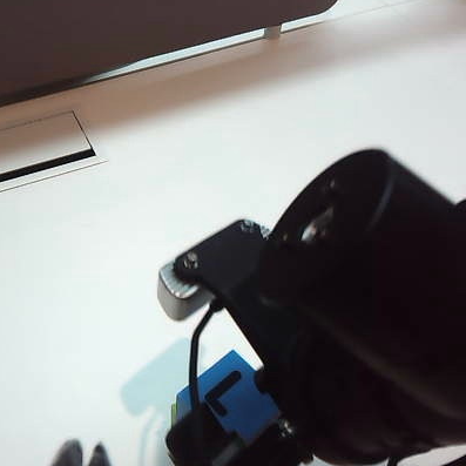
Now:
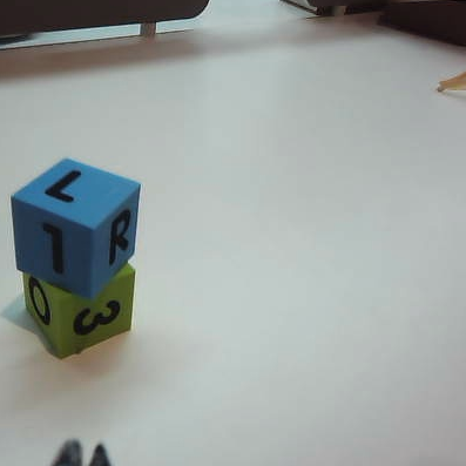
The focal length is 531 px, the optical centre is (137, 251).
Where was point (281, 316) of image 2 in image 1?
hidden
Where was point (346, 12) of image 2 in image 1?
out of view
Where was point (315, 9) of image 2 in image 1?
out of view
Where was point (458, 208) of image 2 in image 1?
out of view
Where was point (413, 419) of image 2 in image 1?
out of view
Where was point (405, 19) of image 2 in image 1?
out of view
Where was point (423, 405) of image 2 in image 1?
out of view
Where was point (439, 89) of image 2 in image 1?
out of view
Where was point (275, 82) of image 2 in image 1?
[412, 107]
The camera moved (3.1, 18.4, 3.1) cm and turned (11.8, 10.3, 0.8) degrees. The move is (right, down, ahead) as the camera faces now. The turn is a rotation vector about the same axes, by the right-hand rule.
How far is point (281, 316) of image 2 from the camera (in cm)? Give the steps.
Same point in image 1: hidden, so can't triangulate
Estimated depth ≈ 35.8 cm
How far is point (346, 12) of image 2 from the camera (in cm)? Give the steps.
Same point in image 1: out of view, so can't triangulate
Estimated depth ≈ 100.6 cm
